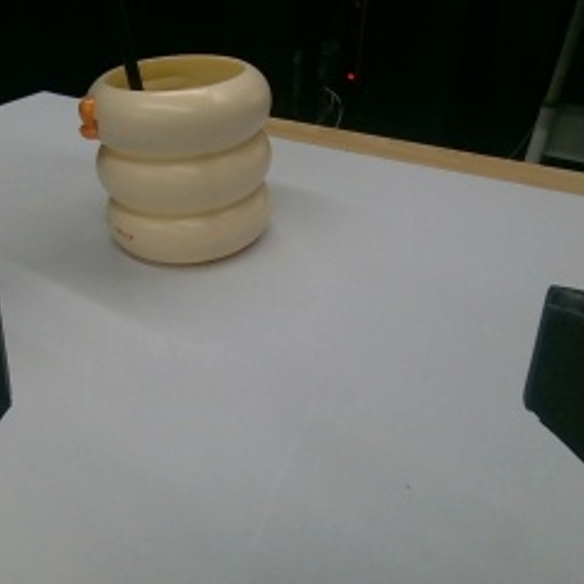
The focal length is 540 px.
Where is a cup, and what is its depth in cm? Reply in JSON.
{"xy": [177, 131], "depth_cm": 25.9}
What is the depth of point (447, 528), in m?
0.175
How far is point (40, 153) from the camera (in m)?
0.473
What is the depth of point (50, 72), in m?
1.176
